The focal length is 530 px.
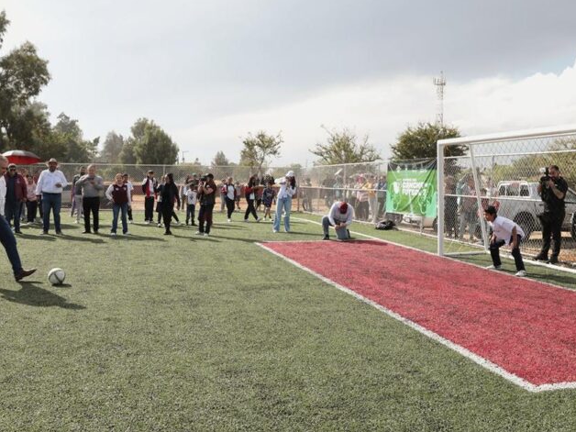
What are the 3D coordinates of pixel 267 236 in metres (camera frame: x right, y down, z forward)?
(-0.60, 0.60, 15.56)

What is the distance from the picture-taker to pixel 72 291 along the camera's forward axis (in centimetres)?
768

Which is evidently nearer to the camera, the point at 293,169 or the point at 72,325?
the point at 72,325

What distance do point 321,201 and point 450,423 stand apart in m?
22.7

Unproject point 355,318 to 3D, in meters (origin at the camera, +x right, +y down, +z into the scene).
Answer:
(0.82, 1.25, 6.41)

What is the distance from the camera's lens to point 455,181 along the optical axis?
1550 centimetres

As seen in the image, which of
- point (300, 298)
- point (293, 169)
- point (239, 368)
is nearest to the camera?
point (239, 368)

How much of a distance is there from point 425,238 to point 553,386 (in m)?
11.1

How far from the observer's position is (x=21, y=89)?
43016 millimetres

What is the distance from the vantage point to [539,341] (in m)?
5.57

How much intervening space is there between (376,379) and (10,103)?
4544 centimetres

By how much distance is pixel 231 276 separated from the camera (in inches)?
356

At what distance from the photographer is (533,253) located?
39.3 ft

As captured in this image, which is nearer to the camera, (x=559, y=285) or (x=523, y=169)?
(x=559, y=285)

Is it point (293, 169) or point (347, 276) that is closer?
point (347, 276)

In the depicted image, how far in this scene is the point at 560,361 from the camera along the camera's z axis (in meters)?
4.93

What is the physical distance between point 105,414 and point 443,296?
17.6 feet

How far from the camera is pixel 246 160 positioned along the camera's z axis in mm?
53173

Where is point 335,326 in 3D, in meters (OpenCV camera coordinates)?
(0.54, 1.27, 6.07)

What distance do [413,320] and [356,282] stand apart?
2400 millimetres

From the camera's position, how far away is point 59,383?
4.24m

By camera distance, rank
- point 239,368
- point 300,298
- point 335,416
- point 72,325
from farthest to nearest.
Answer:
point 300,298
point 72,325
point 239,368
point 335,416

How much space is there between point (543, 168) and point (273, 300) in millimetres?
7128
